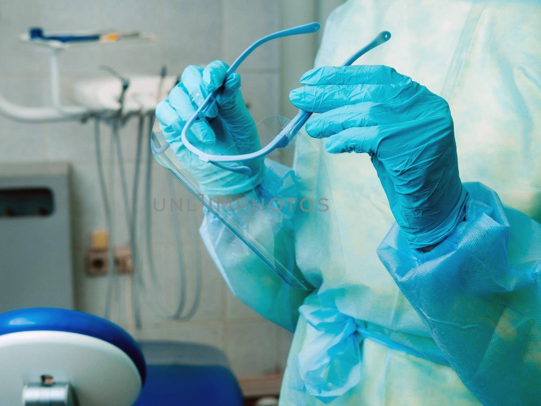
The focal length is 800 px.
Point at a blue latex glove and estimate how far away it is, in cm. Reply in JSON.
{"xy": [392, 142], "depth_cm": 69.1}
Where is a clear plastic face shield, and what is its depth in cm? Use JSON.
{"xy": [259, 176], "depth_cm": 80.4}
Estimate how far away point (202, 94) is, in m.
0.795
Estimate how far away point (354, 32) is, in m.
0.866
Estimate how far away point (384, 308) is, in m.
0.777
